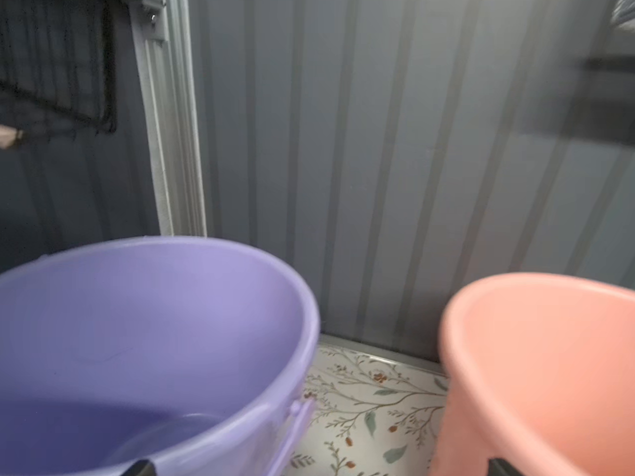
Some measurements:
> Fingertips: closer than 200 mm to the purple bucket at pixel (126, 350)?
no
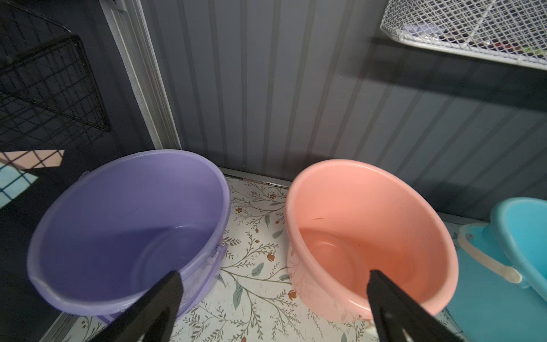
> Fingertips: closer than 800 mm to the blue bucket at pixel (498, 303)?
yes
